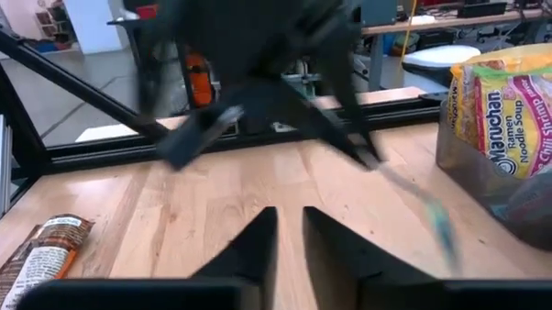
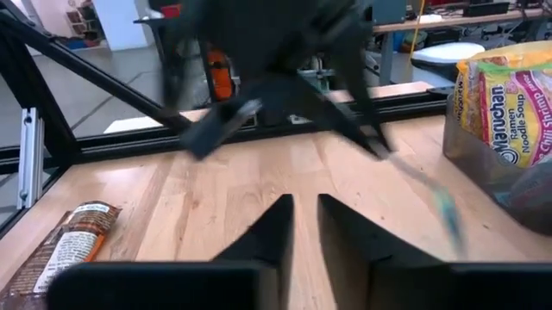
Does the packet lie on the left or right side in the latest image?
left

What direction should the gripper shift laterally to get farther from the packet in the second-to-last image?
right

